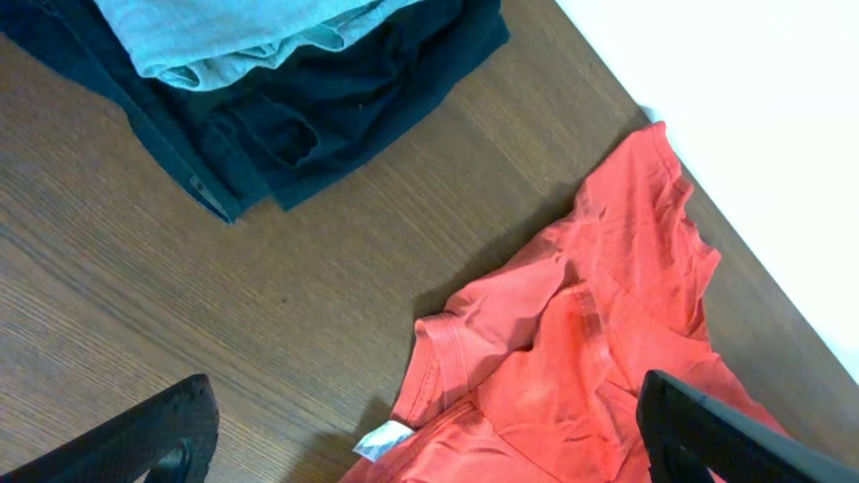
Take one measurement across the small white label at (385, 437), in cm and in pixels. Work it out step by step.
Actual span ≈ 3.6 cm
Opposite edges: (361, 455), (402, 425)
Apparent span = √((402 - 361)² + (455 - 425)²) = 51 px
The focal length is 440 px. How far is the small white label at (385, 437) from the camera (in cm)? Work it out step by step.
Distance = focal length × actual span / apparent span = 440 × 3.6 / 51 = 31.1 cm
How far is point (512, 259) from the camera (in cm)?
35.9
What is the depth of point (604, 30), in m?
0.390
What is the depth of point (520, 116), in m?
0.375
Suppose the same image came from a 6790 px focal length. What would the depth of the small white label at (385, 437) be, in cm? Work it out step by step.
Distance = focal length × actual span / apparent span = 6790 × 3.6 / 51 = 479.3 cm
